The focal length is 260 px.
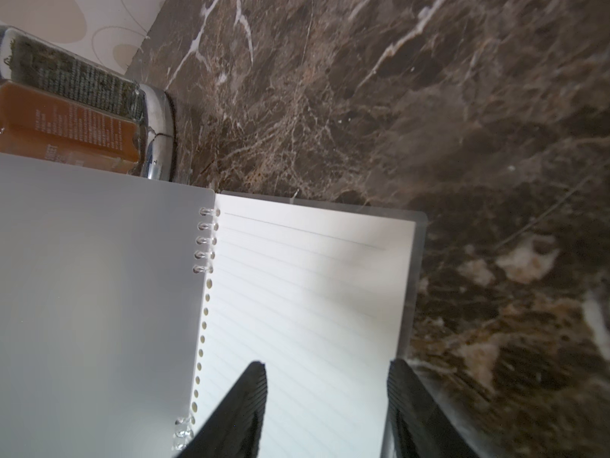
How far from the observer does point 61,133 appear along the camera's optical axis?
21.0cm

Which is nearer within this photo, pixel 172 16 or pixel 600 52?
pixel 600 52

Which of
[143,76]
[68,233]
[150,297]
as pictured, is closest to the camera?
[68,233]

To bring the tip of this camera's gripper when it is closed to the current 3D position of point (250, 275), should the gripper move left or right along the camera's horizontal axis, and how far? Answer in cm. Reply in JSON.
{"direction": "left", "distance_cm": 4.3}

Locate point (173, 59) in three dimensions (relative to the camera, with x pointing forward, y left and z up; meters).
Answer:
(0.274, 0.134, 0.163)

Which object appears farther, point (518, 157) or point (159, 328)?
point (159, 328)

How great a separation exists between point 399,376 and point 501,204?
6.4 centimetres

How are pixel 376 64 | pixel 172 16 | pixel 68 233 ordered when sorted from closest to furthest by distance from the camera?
pixel 376 64 → pixel 68 233 → pixel 172 16

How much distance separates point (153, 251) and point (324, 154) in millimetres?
123

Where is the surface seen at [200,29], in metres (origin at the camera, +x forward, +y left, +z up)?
(0.239, 0.093, 0.168)

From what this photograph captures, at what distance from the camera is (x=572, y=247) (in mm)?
70

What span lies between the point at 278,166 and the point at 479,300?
0.122 meters

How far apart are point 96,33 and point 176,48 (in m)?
0.203

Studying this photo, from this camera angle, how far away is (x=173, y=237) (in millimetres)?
179

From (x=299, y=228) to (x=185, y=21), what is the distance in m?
0.249

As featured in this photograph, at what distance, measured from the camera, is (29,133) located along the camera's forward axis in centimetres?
19.9

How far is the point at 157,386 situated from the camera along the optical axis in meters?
0.185

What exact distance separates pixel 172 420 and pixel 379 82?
24.7cm

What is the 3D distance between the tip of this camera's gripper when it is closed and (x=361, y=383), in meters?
0.028

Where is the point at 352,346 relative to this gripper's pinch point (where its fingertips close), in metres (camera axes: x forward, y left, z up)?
(0.021, -0.013, 0.000)

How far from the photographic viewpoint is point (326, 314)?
0.418ft

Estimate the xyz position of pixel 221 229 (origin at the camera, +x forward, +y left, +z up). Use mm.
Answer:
(195, 61, 0)

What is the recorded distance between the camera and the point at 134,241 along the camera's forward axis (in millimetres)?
164

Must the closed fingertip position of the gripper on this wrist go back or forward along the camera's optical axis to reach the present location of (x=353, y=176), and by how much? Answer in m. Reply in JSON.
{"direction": "forward", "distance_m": 0.027}

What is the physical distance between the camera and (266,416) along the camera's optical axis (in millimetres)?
151

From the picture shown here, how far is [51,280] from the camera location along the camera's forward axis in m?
0.142
